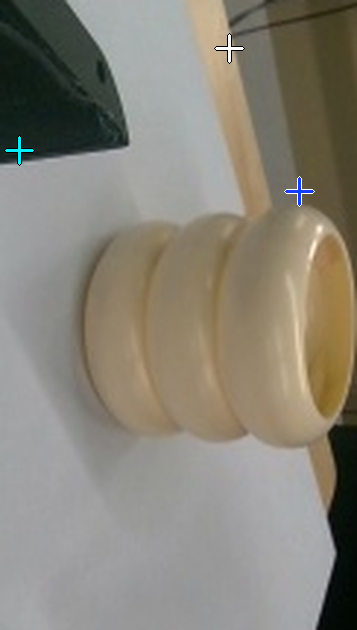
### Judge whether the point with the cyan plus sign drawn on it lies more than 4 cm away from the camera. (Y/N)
Y.

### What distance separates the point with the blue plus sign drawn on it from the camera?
About 167 cm from the camera.

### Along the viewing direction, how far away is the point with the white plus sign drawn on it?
49 cm or so.

